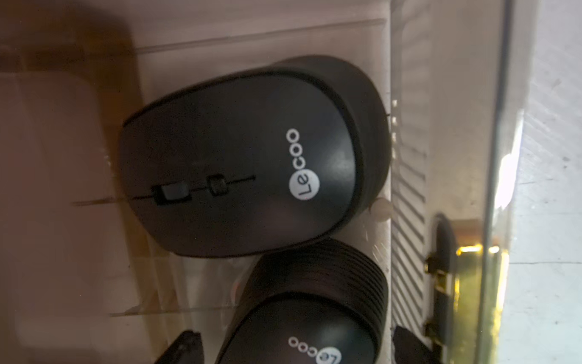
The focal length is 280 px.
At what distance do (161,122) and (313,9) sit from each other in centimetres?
7.5

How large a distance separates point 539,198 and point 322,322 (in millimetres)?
113

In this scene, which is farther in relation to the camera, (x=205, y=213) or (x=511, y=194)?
(x=511, y=194)

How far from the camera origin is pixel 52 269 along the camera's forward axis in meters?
0.156

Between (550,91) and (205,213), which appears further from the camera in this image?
(550,91)

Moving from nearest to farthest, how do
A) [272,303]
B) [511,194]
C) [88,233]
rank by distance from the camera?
[272,303], [511,194], [88,233]

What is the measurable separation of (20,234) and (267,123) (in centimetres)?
15.8

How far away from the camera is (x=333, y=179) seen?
3.47 inches

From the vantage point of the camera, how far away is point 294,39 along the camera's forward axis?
0.122 meters

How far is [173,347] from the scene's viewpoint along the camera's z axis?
0.083 m

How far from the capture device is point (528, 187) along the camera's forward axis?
12.8cm

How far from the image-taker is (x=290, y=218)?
9.3 cm

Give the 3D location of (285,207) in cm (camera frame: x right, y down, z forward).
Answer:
(-0.2, 0.8, 9.2)

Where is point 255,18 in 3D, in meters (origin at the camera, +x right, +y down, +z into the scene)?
(-0.015, -0.064, 0.121)

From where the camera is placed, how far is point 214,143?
0.089 meters

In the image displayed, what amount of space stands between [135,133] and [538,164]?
165mm

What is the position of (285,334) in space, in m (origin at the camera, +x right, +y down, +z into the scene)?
(-0.002, 0.053, 0.105)

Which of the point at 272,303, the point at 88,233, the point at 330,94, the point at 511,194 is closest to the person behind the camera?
the point at 330,94

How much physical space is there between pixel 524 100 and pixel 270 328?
0.134 m

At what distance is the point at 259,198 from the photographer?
9.2 centimetres

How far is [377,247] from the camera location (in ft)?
0.457

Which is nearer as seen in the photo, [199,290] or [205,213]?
[205,213]

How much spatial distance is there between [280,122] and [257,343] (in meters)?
0.079
